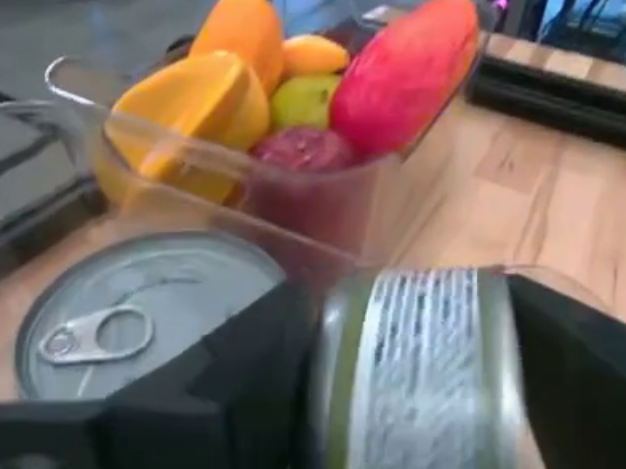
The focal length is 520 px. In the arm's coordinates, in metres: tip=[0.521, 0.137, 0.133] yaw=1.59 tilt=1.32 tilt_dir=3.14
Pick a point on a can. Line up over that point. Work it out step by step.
Can: pixel (409, 368)
Spot straight below the gripper: below the picture
Offset right in the picture ≈ -0.004 m
Offset up in the picture ≈ -0.029 m, after correcting for the viewing angle (in raw pixels, the point is above the landing spot)
Picture right, in the arm's axes = (cos(yaw), sin(yaw)) = (cos(1.59), sin(1.59)) = (-0.019, 1.000)
Picture up, in the arm's axes = (-sin(yaw), cos(yaw)) = (-1.000, -0.019)
Move = offset right · picture right + offset up · picture up = -0.004 · (-0.019, 1.000) + (-0.029) · (-1.000, -0.019) = (0.029, -0.003) m
Target = tip + move = (0.521, 0.137) + (0.029, -0.003) = (0.550, 0.134) m
Distance to move = √(0.029² + (-0.003)²) = 0.029 m
Lined up already (within 0.02 m)? 0.029 ≥ 0.02, so no
